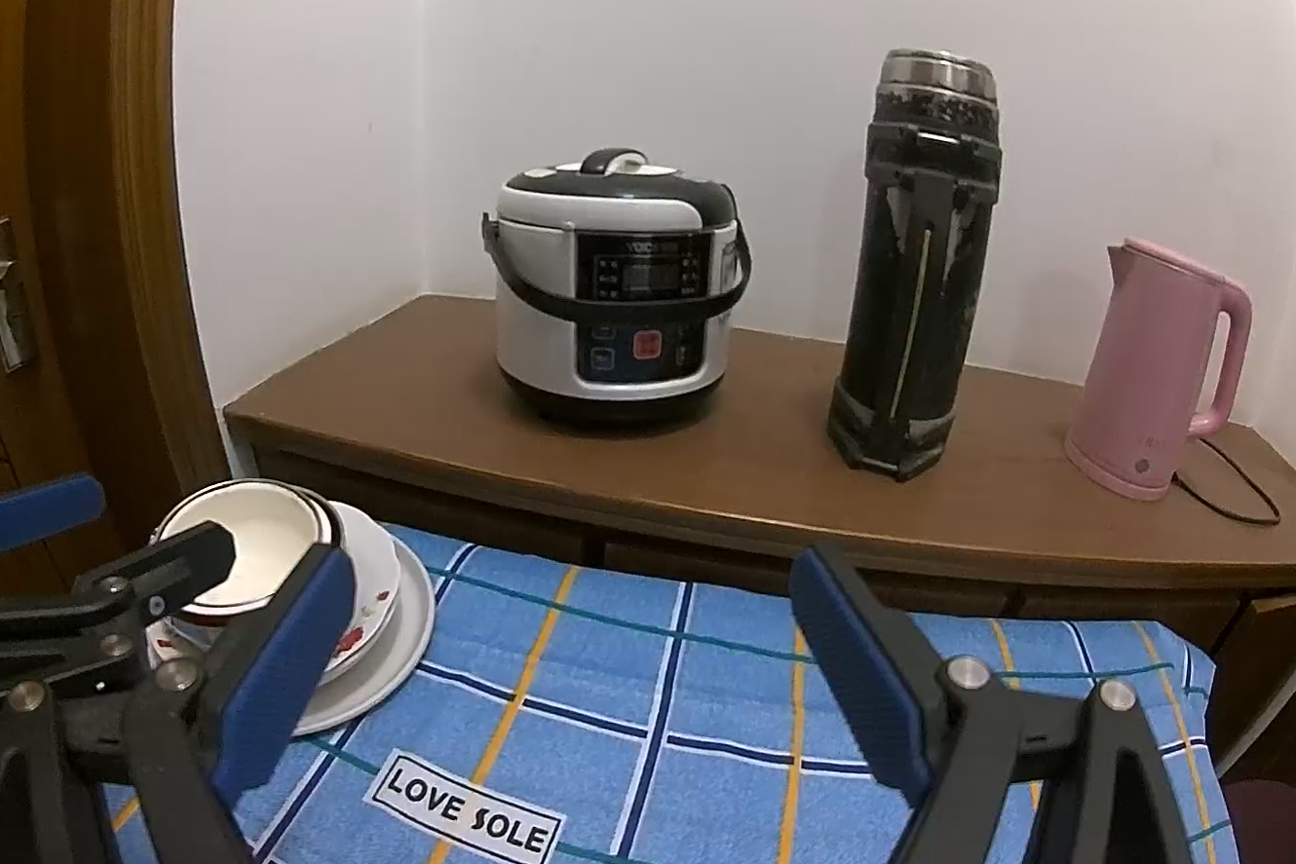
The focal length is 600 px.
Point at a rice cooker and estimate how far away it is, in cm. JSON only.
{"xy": [622, 259], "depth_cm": 43.0}
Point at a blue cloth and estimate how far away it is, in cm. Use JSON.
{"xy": [681, 726], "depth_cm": 29.0}
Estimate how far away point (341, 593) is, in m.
0.11
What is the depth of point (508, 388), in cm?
57.8
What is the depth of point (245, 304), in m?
0.53
